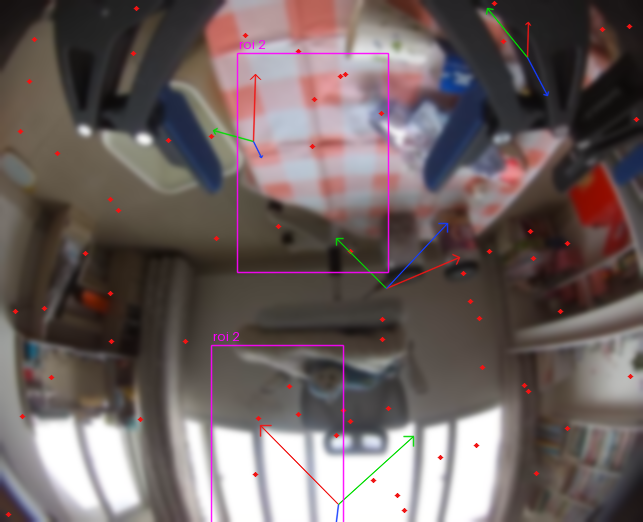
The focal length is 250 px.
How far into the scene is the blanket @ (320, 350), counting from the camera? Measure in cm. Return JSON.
{"value_cm": 67.4}
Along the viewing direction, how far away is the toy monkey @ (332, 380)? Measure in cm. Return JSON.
{"value_cm": 69.5}
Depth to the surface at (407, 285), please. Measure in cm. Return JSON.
{"value_cm": 142.7}
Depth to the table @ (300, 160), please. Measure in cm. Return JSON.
{"value_cm": 41.2}
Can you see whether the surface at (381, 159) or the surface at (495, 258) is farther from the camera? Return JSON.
{"value": "surface at (495, 258)"}
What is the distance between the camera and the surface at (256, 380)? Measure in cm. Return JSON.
{"value_cm": 133.8}
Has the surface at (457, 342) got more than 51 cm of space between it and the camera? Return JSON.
{"value": true}
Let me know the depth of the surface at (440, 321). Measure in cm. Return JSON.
{"value_cm": 132.2}
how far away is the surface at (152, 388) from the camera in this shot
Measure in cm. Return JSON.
{"value_cm": 104.8}
